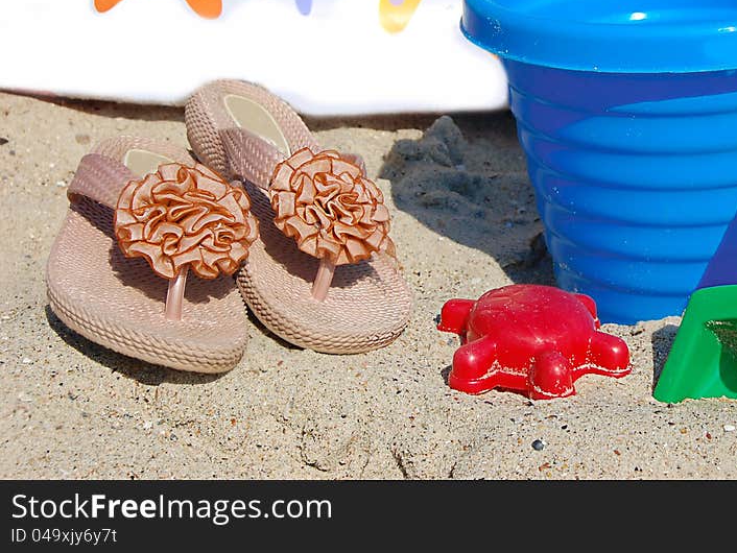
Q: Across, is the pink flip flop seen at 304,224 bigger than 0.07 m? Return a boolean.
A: true
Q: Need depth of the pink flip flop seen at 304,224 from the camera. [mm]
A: It's about 870 mm away.
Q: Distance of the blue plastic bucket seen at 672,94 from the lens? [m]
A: Approximately 0.836 m.
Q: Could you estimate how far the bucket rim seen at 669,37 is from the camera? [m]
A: It's about 0.808 m away.
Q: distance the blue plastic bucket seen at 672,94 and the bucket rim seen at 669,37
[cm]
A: approx 3.8 cm
